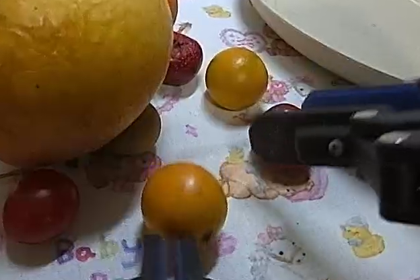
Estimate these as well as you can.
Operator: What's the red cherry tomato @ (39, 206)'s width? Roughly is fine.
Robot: 1 inch
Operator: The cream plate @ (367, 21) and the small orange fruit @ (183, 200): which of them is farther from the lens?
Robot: the cream plate
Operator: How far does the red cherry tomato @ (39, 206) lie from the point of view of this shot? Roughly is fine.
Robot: 5 inches
